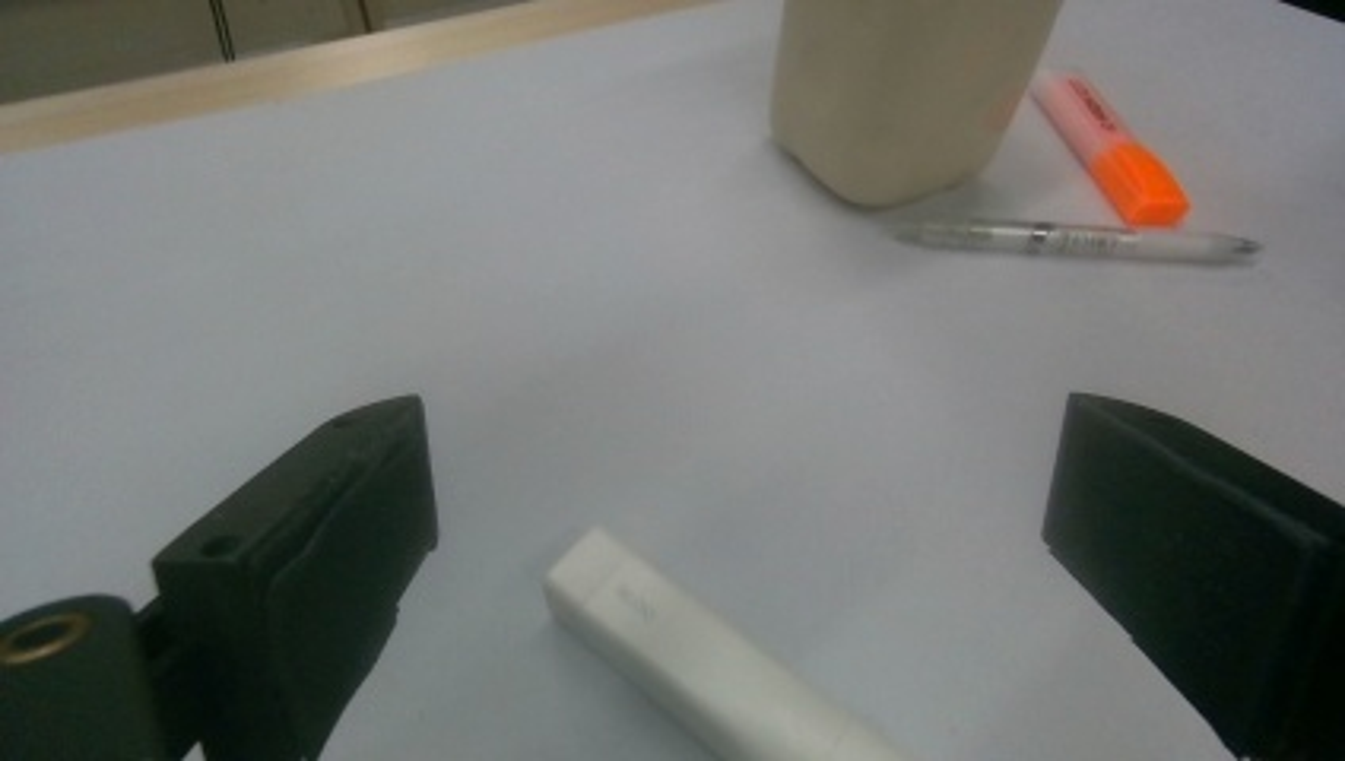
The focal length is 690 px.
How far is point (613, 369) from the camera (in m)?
0.225
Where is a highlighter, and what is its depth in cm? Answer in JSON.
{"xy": [1137, 182], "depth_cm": 29.0}
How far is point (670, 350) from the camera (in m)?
0.231
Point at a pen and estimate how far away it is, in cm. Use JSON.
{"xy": [1080, 242], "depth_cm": 27.0}
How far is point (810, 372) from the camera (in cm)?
22.8
